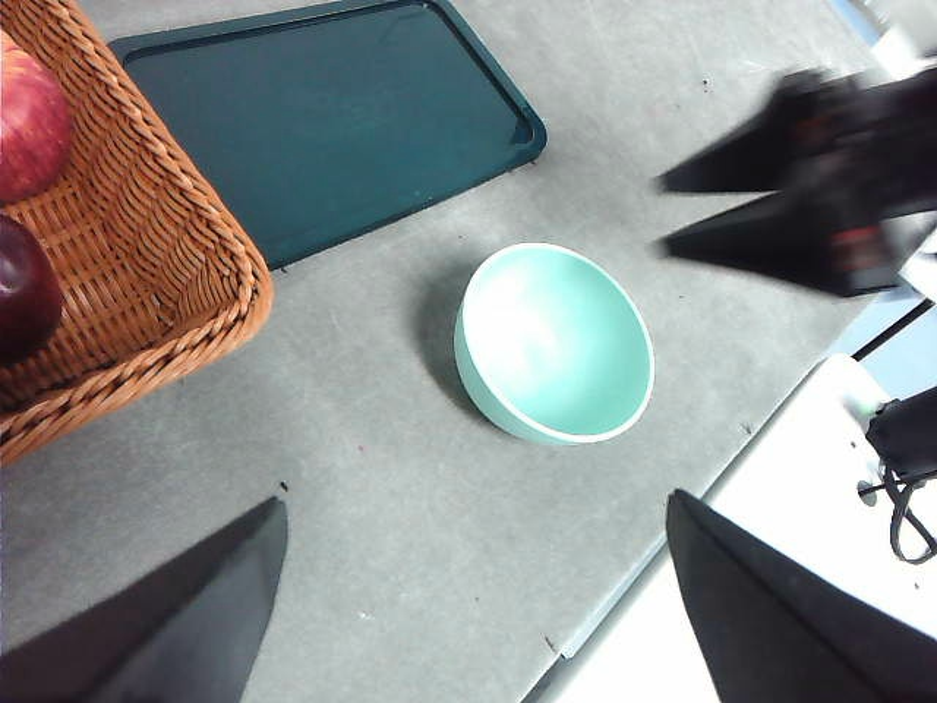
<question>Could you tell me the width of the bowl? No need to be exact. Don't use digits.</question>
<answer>one hundred seventeen millimetres</answer>
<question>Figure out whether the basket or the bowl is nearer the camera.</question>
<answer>the basket</answer>
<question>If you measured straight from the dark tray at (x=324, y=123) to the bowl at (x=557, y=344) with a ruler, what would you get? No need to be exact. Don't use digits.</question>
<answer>two hundred five millimetres</answer>
